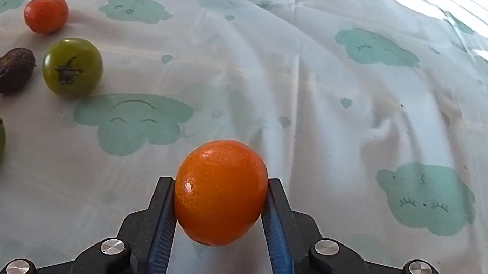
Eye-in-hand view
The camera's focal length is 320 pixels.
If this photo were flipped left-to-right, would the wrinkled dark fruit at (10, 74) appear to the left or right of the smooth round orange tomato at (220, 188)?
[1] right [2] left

[1]

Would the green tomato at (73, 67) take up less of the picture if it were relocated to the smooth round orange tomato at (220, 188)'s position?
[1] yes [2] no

[2]

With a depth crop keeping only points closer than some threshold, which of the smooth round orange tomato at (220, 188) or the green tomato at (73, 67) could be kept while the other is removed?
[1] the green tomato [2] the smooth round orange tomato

[2]

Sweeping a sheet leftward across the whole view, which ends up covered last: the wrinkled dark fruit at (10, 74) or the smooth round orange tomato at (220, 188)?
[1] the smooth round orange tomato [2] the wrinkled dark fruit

[2]

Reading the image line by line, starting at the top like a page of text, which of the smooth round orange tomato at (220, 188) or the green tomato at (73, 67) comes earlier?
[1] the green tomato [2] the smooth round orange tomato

[1]

